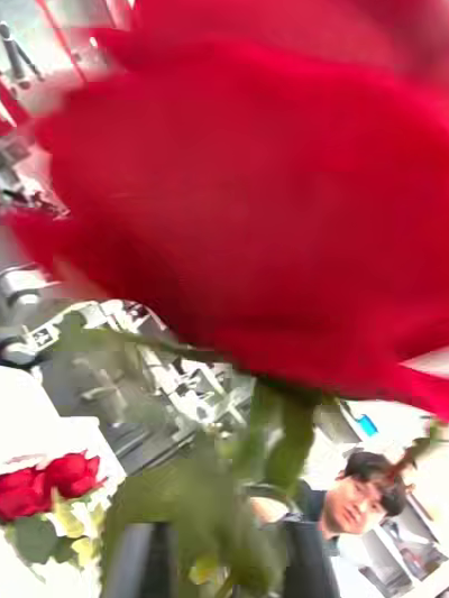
[request] Are the camera and the spot at (30, 79) separated by more than 3 meters? Return JSON.
[reply] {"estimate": true}
[request] From where the camera sits, does the spot at (0, 138) lie nearer than the spot at (70, 583)? Return JSON.
[reply] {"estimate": false}
[request] Range to the spot at (40, 405)? (Unit: m) Return JSON.
[reply] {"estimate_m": 0.91}
[request] Compare the spot at (38, 542) with the spot at (7, 138): which one is closer to the camera? Return JSON.
[reply] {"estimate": "spot at (38, 542)"}
[request] Guess how far the spot at (447, 588) is from the lens. (Unit: m) Return JSON.
[reply] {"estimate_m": 4.85}
